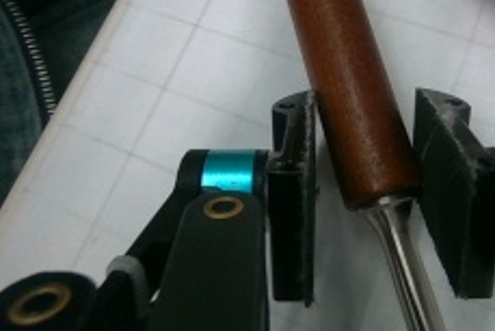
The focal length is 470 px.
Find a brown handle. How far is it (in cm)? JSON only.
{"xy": [357, 109], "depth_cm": 8.7}
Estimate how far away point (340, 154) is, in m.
0.086
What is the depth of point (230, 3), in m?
0.133
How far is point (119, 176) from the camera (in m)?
0.122
